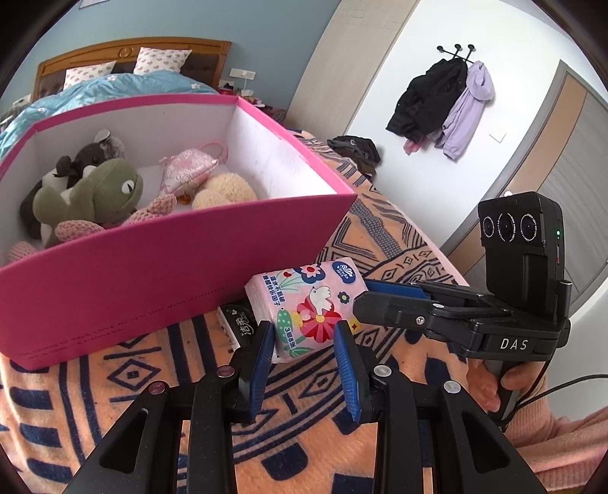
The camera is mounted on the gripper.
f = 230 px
Prompt: What distance is the spot at (x=468, y=242) from the camera at?
Response: About 1.137m.

Prompt: Would you say the spot at (x=423, y=224) or the spot at (x=277, y=282) is farther from the camera?
Response: The spot at (x=423, y=224).

Prompt: Hey, which is nearer the camera, the spot at (x=154, y=103) or the spot at (x=489, y=232)?
Response: The spot at (x=489, y=232).

Prompt: Estimate the distance between the camera and the spot at (x=375, y=89).
Response: About 1.288m.

Prompt: Estimate the camera's range to the spot at (x=238, y=190).
Response: About 0.217m.

